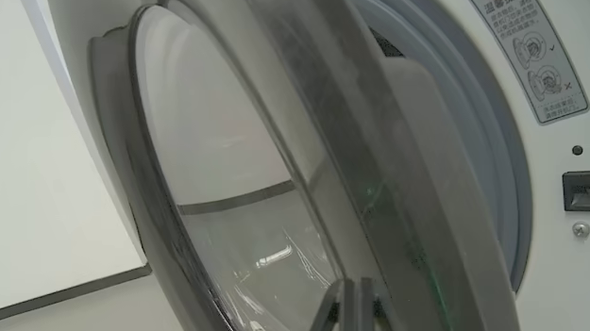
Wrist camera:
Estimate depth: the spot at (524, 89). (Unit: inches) 9 inches
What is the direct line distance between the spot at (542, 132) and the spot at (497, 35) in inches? 2 inches
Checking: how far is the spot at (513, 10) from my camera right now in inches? 9 inches
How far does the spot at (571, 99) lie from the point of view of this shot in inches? 9 inches
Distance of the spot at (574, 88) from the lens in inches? 8 inches
